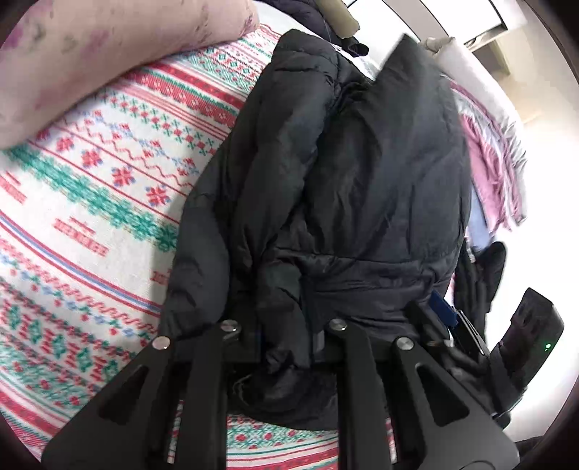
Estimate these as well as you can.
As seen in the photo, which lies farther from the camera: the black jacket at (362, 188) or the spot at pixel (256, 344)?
The black jacket at (362, 188).

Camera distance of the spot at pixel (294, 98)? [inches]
Approximately 3.8 inches.

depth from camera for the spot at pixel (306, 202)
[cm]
Approximately 11.1 centimetres.

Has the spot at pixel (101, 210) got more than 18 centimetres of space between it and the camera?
Nope.

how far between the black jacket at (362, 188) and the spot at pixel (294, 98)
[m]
Approximately 0.057 metres.

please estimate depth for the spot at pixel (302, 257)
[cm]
Approximately 10.9 centimetres.

